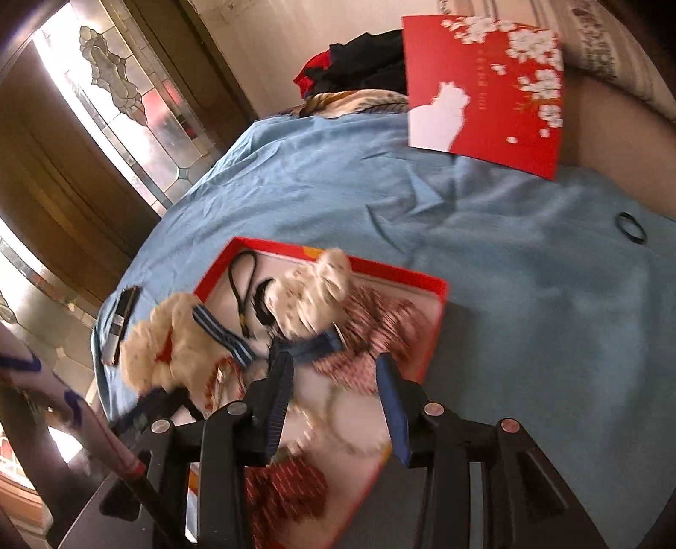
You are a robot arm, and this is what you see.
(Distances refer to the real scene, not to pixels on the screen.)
Question: Based on this photo, what's the distance between the spot at pixel column 125, row 279 and the spot at pixel column 209, row 337? Reply in plain English.
Answer: Approximately 41.0 centimeters.

Question: Is it the spot at pixel column 467, row 136 or the spot at pixel column 209, row 337 that's closer to the camera? Reply in plain English.
Answer: The spot at pixel column 209, row 337.

Question: For this image, determine the depth of the spot at pixel column 378, row 509. Reply in plain English.
Answer: Roughly 13.4 centimeters from the viewpoint.

Question: What is the distance between the spot at pixel column 209, row 138 and the spot at pixel column 307, row 144, measured point to point? Reply in plain English.
Answer: That's roughly 64.5 centimeters.

